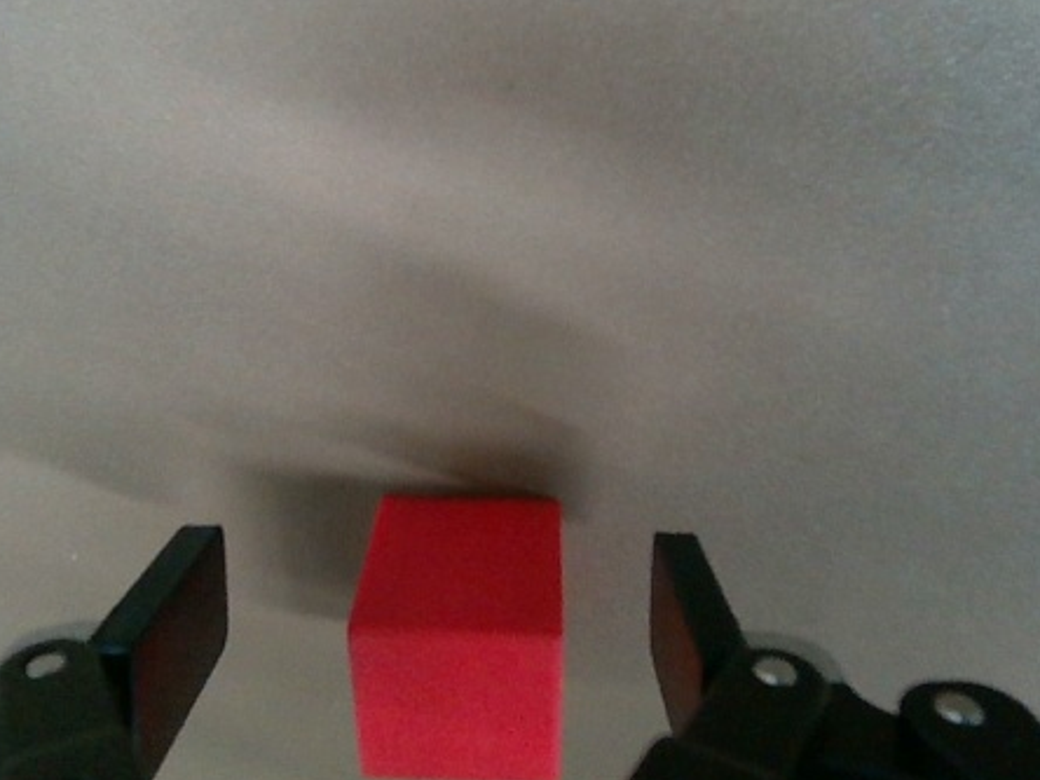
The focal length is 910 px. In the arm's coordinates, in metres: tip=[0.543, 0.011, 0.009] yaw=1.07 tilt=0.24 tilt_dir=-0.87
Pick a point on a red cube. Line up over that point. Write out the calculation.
Red cube: at (462, 633)
Spot straight below the gripper: (436, 603)
Offset right in the picture ≈ 0.007 m
Offset up in the picture ≈ 0.018 m (measured in the arm's xy plane; from this camera angle, the point appears below the landing spot)
Picture right, in the arm's axes = (cos(yaw), sin(yaw)) = (cos(1.07), sin(1.07)) = (0.480, 0.877)
Picture up, in the arm's axes = (-sin(yaw), cos(yaw)) = (-0.877, 0.480)
Move = offset right × picture right + offset up × picture up = 0.007 × (0.480, 0.877) + 0.018 × (-0.877, 0.480) = (-0.012, 0.015) m
Target = tip + move = (0.543, 0.011) + (-0.012, 0.015) = (0.531, 0.026) m
Distance to move = √((-0.012)² + 0.015²) = 0.019 m
Lined up before moving (within 0.02 m)? 0.019 < 0.02, so yes
